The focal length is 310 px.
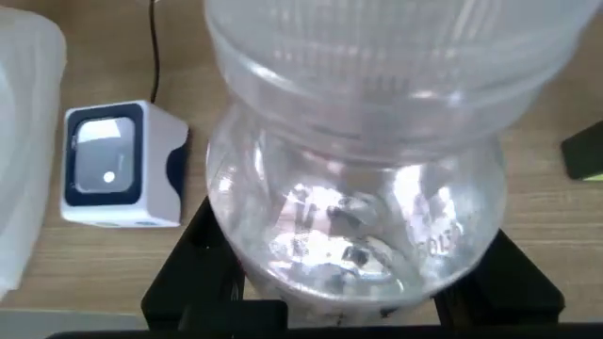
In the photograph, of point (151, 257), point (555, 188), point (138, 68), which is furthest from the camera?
point (138, 68)

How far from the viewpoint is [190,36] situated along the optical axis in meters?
0.40

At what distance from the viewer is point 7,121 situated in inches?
12.31

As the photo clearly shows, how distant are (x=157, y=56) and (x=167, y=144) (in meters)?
0.17

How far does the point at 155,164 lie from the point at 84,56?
0.874ft

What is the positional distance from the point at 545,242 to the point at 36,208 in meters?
0.51

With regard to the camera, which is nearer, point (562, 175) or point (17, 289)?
point (562, 175)

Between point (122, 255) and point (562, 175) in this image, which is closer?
point (562, 175)

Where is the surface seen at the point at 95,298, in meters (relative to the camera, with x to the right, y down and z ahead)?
(-0.219, 0.139, 0.324)

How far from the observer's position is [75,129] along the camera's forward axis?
303 millimetres

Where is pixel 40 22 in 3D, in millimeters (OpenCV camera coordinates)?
(-316, -178, 370)

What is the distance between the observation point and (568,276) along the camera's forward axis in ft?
0.78

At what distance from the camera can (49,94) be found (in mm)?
348

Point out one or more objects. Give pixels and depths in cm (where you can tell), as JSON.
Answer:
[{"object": "bottle", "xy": [358, 188]}, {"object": "white scanner", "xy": [118, 165], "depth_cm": 29.2}]

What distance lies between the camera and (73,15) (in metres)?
0.46

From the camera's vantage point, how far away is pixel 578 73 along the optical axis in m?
0.27

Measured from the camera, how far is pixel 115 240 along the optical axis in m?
0.34

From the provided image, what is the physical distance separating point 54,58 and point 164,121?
19.0 cm
